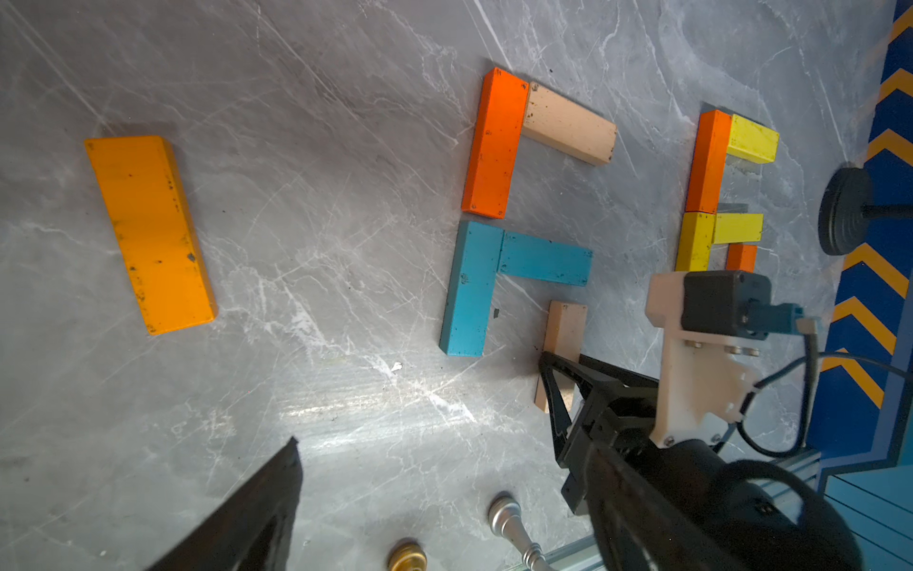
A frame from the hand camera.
> Is the orange plank near (505,90) less than 0.48 m from where the fingers end?
Yes.
> Check the distance from my fingertips to the teal plank near (473,270). (Unit: meters) Roughly is fine.
0.14 m.
